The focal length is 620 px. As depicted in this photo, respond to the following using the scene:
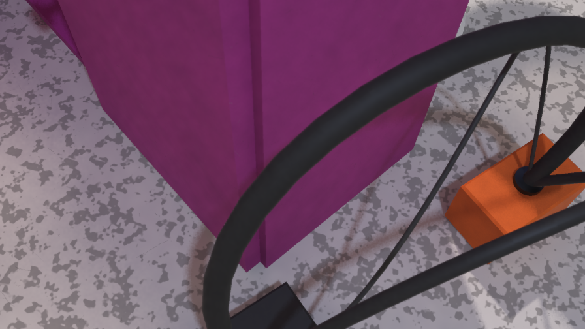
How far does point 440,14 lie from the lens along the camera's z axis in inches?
14.74

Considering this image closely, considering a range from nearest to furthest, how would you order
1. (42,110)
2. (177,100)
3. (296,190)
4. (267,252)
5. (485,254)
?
(485,254), (177,100), (296,190), (267,252), (42,110)

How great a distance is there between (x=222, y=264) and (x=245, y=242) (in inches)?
0.69

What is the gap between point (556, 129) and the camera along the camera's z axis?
0.564m

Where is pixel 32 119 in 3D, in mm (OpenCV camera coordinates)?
(-233, -41, 554)

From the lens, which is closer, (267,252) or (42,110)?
(267,252)

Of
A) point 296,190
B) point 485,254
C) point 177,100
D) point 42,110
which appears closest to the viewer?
point 485,254

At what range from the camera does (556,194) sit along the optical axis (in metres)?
0.468

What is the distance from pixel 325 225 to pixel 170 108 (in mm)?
189

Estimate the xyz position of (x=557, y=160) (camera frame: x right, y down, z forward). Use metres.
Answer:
(0.188, -0.003, 0.440)

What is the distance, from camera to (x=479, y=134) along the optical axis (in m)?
0.559

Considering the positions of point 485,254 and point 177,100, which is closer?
point 485,254

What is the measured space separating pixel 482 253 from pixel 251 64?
12.8 cm

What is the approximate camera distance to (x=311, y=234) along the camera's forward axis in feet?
1.660

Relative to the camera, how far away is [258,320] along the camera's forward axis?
431 mm

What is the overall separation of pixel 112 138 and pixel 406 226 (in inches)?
10.48

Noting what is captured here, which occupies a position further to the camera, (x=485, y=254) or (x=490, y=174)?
(x=490, y=174)

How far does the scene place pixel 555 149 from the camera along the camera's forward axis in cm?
43.5

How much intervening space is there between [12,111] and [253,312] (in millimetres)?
298

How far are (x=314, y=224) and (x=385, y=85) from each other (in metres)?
0.275

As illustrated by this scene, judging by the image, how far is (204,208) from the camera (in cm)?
46.9

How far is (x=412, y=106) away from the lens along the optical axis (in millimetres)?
464

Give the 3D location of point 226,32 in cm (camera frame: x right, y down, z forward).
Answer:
(-2.7, -5.3, 24.8)
